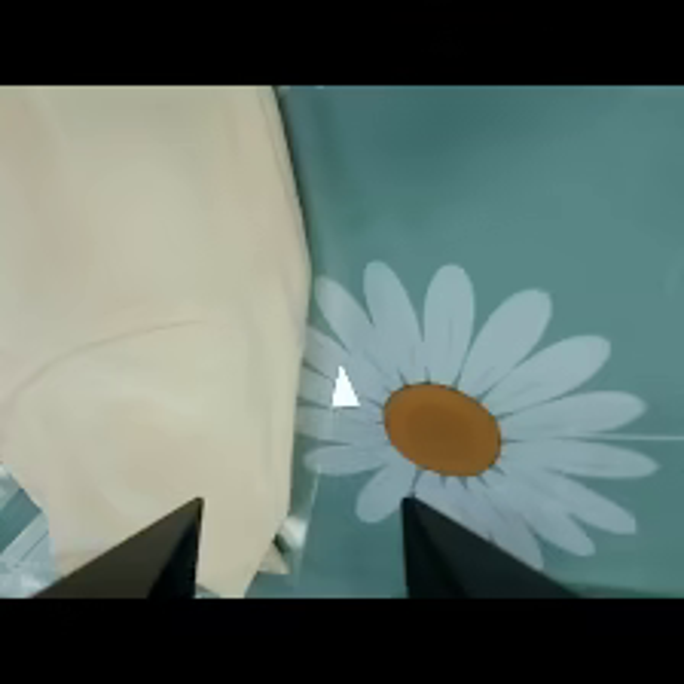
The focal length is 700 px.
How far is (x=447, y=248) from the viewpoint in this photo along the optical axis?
0.205 meters

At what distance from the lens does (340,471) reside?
28.4 cm

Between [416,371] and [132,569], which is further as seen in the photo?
[416,371]

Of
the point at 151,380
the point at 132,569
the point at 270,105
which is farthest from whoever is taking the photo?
the point at 151,380

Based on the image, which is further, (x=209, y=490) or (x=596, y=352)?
(x=209, y=490)

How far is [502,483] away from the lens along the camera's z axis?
249 mm

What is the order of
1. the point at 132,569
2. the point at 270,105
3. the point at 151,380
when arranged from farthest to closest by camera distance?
the point at 151,380 → the point at 270,105 → the point at 132,569

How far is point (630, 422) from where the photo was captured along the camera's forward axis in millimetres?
213

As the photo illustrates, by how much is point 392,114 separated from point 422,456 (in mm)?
123

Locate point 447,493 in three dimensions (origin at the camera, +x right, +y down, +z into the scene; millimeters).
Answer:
(57, 43, 264)

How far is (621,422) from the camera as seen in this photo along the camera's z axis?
8.43 inches

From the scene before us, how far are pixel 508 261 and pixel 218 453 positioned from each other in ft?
0.511

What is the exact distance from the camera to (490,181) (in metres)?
0.188

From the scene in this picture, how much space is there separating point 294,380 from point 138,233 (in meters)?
0.077

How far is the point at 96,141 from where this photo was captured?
0.771 ft

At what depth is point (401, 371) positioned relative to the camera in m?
0.238

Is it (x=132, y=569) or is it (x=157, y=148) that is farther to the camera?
(x=157, y=148)

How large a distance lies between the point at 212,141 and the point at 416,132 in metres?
0.065

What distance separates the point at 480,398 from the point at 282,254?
0.081 meters

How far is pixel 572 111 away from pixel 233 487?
20.6cm

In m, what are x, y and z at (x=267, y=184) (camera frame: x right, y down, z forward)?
(-0.009, -0.060, 0.216)

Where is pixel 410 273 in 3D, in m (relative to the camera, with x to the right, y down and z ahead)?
(0.035, -0.033, 0.215)

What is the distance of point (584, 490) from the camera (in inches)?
9.26
